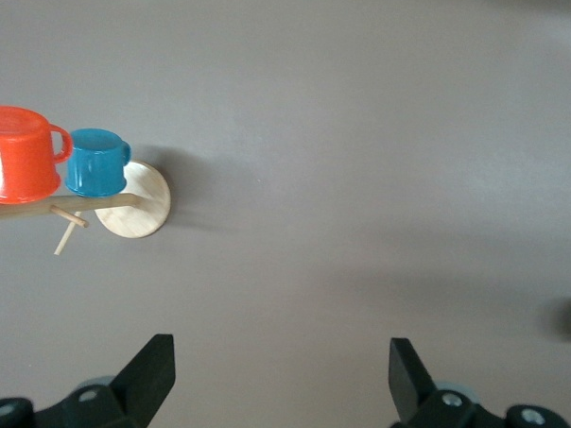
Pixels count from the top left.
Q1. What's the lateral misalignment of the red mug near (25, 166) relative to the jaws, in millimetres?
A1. My estimate is 255 mm to the left.

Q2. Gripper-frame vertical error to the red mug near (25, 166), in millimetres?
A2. Move 97 mm up.

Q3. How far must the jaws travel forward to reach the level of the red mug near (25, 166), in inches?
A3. That'd be 7.4 in.

